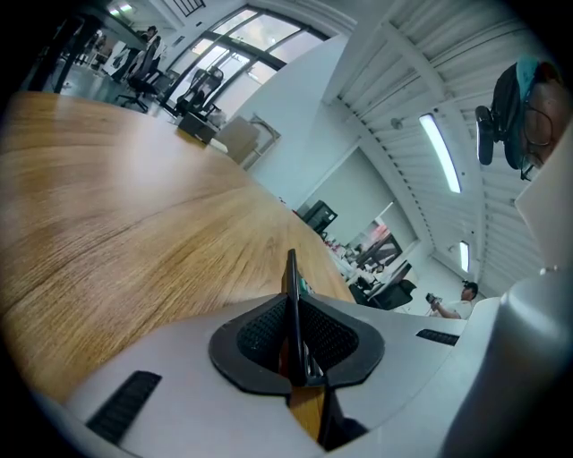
[INFO] depth order the point at column 221, row 269 vs the point at column 265, row 153 - farther: The point at column 265, row 153.
[INFO] nearer of the point at column 261, row 280 and the point at column 320, row 278: The point at column 261, row 280.
[INFO] the point at column 265, row 153 ↔ the point at column 320, row 278 distance: 103.5 in.
[INFO] lens-to-point at column 309, row 239 distance: 24.4 in.
